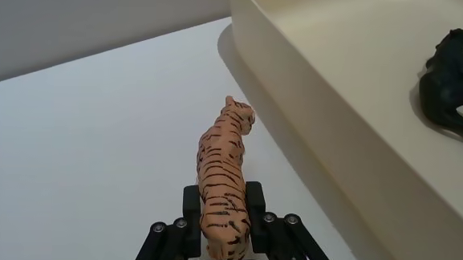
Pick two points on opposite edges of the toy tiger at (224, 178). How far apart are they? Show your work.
True size ≈ 2.5 cm
Opposite edges: (197, 177), (244, 179)
Size in the image = √((244 - 197)² + (179 - 177)²) = 47 px
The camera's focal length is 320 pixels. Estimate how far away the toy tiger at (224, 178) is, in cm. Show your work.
Depth = focal length · true size / size in the image = 320 · 2.5 / 47 = 17.0 cm
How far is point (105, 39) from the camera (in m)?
0.295
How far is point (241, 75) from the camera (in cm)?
28.2
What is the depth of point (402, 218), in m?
0.155
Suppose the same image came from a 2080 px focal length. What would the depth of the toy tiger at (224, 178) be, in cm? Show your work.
Depth = focal length · true size / size in the image = 2080 · 2.5 / 47 = 110.6 cm
